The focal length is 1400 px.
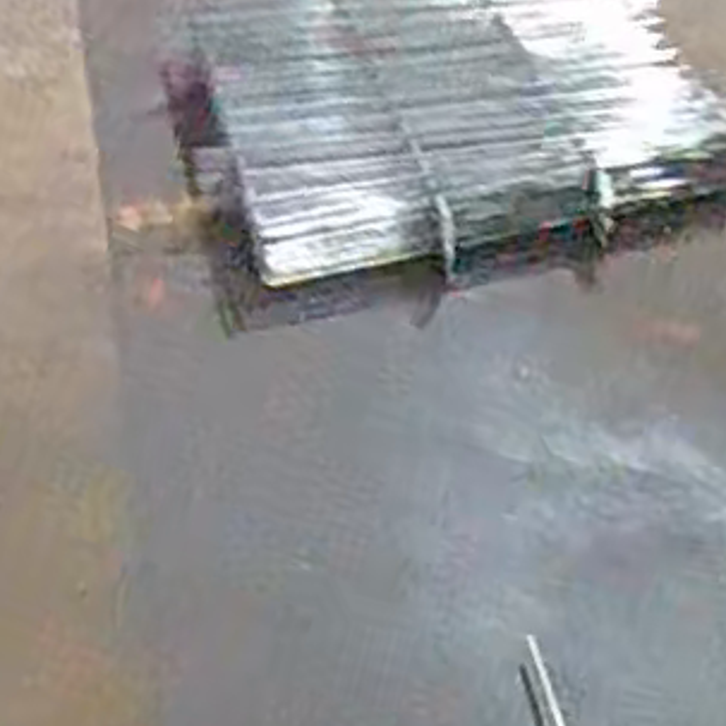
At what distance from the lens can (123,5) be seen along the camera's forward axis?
1.13 metres

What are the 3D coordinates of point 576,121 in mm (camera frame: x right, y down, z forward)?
(151, -171, 988)

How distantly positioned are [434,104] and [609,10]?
0.18m

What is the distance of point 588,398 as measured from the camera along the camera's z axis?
82.9 cm

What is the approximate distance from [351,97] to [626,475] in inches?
14.57

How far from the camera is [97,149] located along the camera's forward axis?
109.4cm

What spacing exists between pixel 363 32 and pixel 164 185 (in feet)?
0.70

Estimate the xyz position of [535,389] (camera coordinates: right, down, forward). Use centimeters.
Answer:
(10.4, 1.6, 83.8)

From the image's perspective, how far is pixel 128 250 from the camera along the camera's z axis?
96.1cm

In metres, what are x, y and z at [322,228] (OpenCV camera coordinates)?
(-0.026, -0.087, 0.914)

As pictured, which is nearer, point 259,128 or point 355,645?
point 355,645

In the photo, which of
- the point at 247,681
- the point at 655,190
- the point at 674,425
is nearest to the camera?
the point at 247,681

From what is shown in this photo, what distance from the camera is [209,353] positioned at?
93.5cm

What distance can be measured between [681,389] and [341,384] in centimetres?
21.2

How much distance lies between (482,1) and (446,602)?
0.55m

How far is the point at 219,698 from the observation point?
0.66 meters

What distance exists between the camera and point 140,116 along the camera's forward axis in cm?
110.3

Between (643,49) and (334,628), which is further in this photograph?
(643,49)

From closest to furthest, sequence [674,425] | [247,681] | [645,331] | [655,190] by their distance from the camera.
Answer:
1. [247,681]
2. [674,425]
3. [645,331]
4. [655,190]

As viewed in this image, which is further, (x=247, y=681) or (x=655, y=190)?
(x=655, y=190)

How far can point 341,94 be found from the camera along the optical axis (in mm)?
990

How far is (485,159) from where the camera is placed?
0.95 meters

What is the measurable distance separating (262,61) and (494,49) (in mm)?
173
